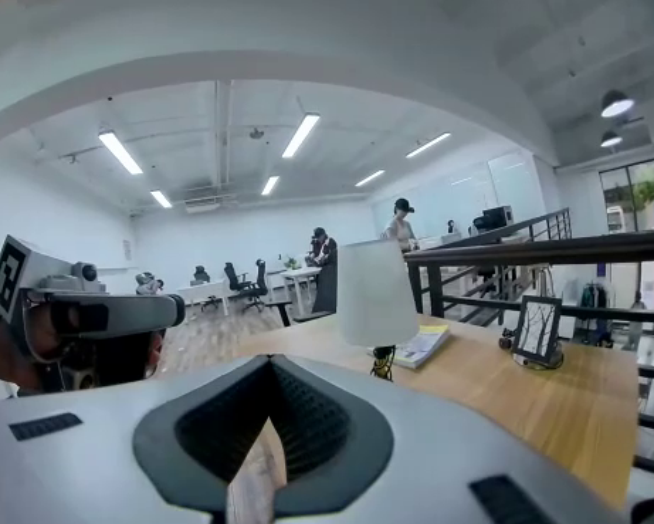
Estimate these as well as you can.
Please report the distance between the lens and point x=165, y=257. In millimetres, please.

4684

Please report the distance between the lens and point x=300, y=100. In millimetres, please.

2875

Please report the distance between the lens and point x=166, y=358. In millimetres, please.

2284

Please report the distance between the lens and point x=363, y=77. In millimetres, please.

1180

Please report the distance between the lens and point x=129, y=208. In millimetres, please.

4093

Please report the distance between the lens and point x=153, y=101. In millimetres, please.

1752

